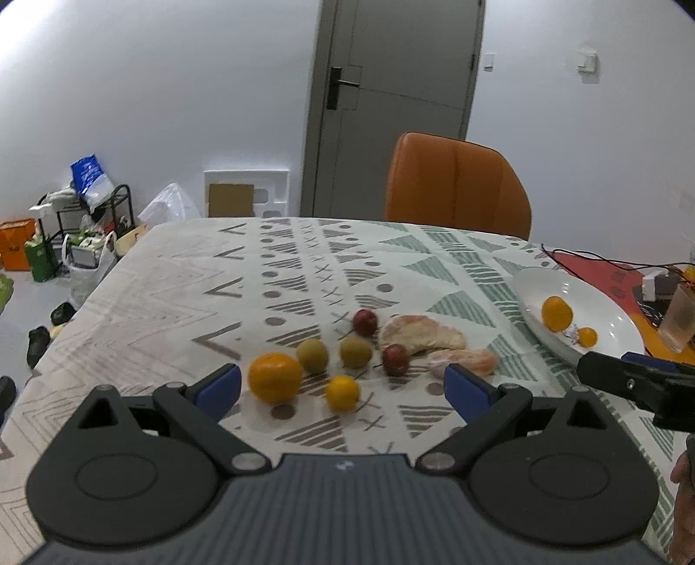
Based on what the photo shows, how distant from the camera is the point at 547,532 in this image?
0.035 metres

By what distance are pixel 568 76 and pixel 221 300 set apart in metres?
1.370

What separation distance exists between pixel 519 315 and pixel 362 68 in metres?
1.534

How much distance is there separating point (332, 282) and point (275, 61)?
4.883 ft

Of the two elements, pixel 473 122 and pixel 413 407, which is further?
pixel 473 122

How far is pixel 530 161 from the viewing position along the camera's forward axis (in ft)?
3.728

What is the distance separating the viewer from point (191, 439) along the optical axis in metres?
0.067

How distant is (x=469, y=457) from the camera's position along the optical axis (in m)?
0.061

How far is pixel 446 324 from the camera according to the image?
0.322 metres

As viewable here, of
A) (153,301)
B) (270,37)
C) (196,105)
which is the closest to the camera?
(153,301)

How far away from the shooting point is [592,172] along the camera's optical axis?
2.668 ft

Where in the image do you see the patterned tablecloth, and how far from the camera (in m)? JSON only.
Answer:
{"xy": [174, 296], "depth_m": 0.308}

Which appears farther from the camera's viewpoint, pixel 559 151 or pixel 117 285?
pixel 559 151

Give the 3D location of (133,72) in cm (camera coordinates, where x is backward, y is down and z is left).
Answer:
(-113.2, -115.0, 110.9)

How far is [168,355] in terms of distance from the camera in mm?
239

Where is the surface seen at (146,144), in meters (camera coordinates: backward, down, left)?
(-1.366, -0.785, 1.062)

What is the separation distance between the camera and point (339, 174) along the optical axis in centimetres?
165.2

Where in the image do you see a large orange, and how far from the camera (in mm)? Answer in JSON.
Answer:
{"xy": [275, 376], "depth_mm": 212}

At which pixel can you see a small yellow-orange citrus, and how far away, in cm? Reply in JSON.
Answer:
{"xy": [342, 392], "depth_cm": 21.7}

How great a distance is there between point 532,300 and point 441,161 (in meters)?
0.549
